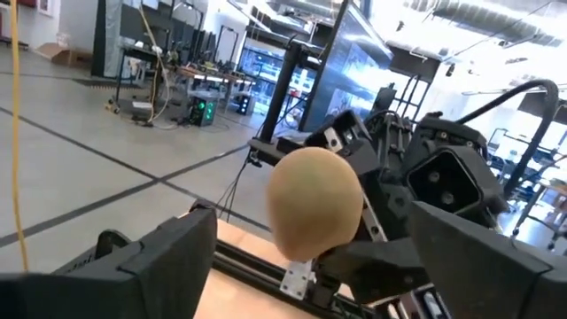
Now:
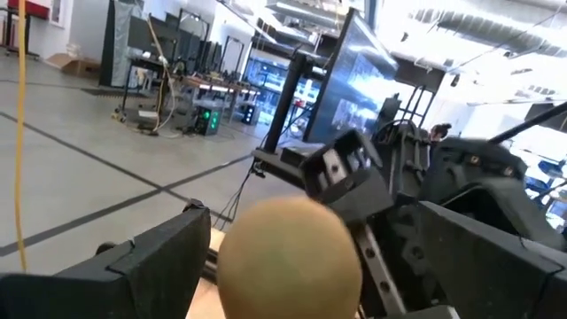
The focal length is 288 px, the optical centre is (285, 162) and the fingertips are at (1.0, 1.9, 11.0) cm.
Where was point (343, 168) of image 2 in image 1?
[340, 142]
